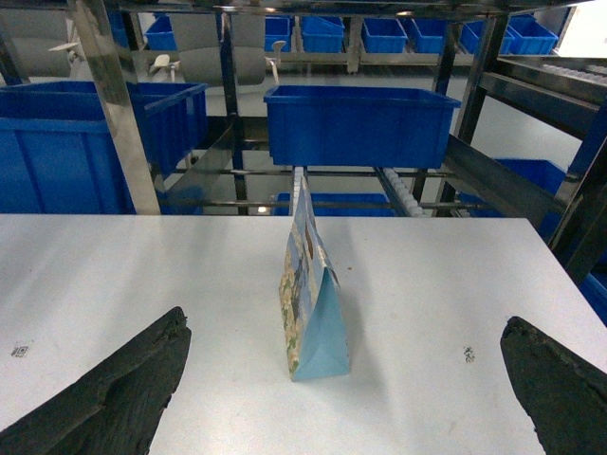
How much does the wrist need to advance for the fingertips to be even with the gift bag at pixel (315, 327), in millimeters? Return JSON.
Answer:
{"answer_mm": 155}
